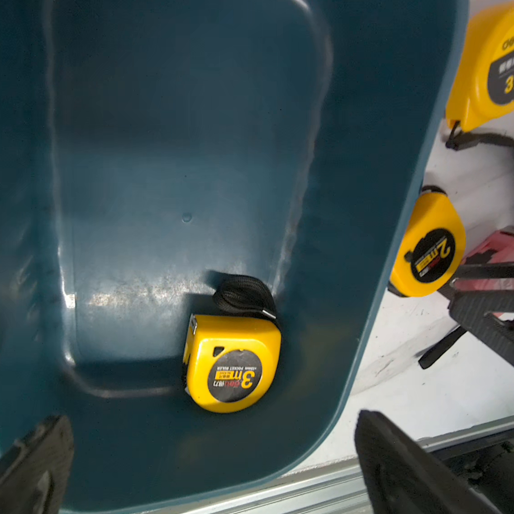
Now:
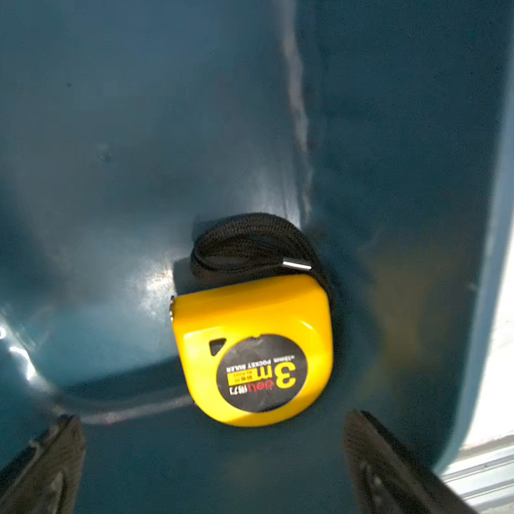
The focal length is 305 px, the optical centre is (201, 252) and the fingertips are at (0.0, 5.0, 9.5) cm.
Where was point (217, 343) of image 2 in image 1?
[219, 349]
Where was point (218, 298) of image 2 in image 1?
[224, 321]
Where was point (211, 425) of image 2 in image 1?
[186, 408]
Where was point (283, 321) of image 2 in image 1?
[257, 345]
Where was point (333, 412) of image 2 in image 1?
[264, 410]
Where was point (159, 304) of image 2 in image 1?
[176, 317]
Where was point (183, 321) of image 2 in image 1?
[203, 330]
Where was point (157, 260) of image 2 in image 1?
[187, 288]
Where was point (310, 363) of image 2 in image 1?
[263, 374]
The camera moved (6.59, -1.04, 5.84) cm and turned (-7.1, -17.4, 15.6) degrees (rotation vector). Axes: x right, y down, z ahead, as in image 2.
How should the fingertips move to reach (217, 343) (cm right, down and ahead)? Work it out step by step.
Same point in image 1: (219, 349)
Lens distortion: small
With the camera's turn undone = (219, 349) rotated by (7.1, 17.4, -15.6) degrees = (336, 293)
Shift in x = 336 - 217 = 119 px
Pixels from centre = 336 - 201 = 135 px
Depth = (focal length × move right - pixels from centre × move ahead) / shift = (305 × 6.59 - 135 × 5.84) / 119 = (2009.95 - 788.4) / 119 = 1221.55 / 119 = 10.3 cm
Right of the camera ≈ 0.5 cm
Down from the camera ≈ 2.9 cm
From the fingertips = (right, down, depth) - fingertips = (0.5, 2.9, 10.3) - (0.0, 5.0, 9.5) = (0.5, -2.1, 0.8) cm
Between the fingers? no
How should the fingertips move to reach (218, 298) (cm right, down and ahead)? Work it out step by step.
Same point in image 1: (224, 321)
Lens distortion: small
With the camera's turn undone = (224, 321) rotated by (7.1, 17.4, -15.6) degrees = (334, 264)
Shift in x = 334 - 218 = 116 px
Pixels from centre = 334 - 201 = 133 px
Depth = (focal length × move right - pixels from centre × move ahead) / shift = (305 × 6.59 - 133 × 5.84) / 116 = (2009.95 - 776.72) / 116 = 1233.23 / 116 = 10.6 cm
Right of the camera = (x - centre x) × depth / focal length = (218 - 201) × 10.6 / 305 = 0.6 cm
Down from the camera = (y - centre y) × depth / focal length = (298 - 252) × 10.6 / 305 = 1.6 cm
From the fingertips = (right, down, depth) - fingertips = (0.6, 1.6, 10.6) - (0.0, 5.0, 9.5) = (0.6, -3.4, 1.1) cm
Between the fingers? no
